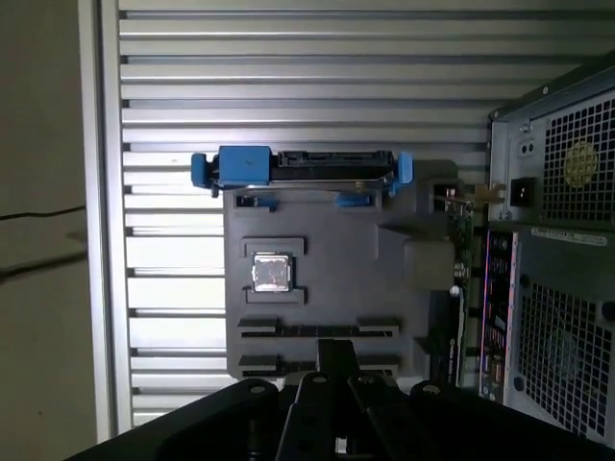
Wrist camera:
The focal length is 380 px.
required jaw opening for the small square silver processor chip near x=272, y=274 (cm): 3.5
